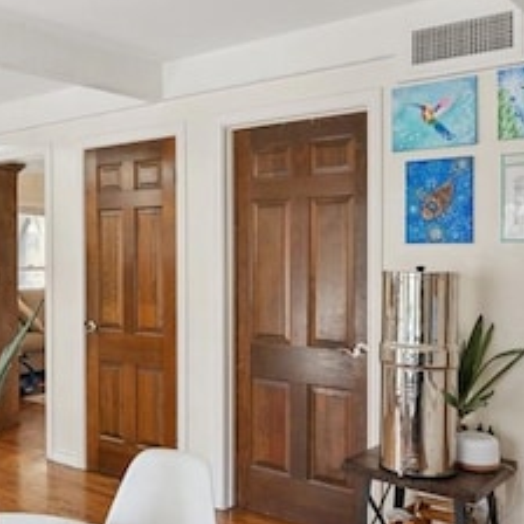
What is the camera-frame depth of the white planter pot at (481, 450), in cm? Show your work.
Edges: (456, 451), (501, 451)
True size parallel to the image plane ≈ 16.9 cm
Size in pixels = 501 − 456 = 45 px
Focal length ≈ 730 px
Distance = focal length × true size ÷ size in pixels = 730 × 16.9 ÷ 45 = 274.2 cm
